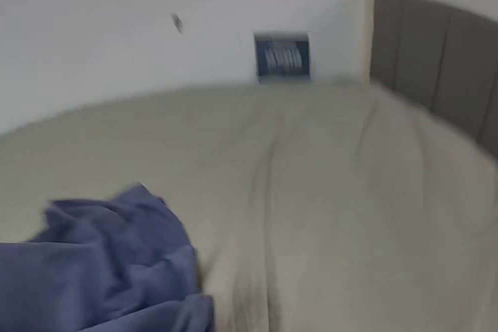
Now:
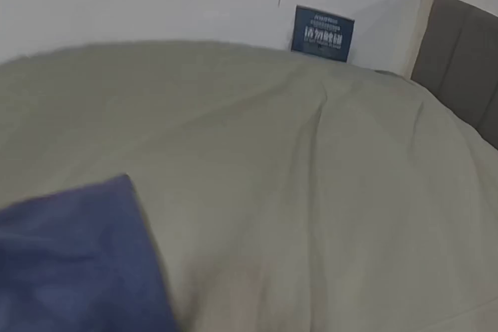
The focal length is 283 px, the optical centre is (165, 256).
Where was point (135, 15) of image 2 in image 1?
[118, 73]
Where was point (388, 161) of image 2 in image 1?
[334, 166]
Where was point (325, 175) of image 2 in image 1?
[278, 191]
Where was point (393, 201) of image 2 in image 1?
[336, 198]
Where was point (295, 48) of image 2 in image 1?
[261, 74]
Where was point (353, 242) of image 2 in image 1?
[300, 235]
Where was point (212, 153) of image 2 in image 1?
[194, 192]
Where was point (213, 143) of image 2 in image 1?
[194, 184]
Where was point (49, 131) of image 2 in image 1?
[72, 192]
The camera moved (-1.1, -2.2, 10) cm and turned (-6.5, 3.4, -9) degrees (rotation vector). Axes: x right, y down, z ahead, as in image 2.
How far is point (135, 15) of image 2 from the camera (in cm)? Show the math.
In image 1: (118, 73)
Lens distortion: too large to triangulate
Depth by eye ≈ 57.5 cm
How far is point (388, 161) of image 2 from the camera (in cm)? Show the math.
In image 1: (334, 166)
Lens distortion: too large to triangulate
Depth by eye ≈ 24.0 cm
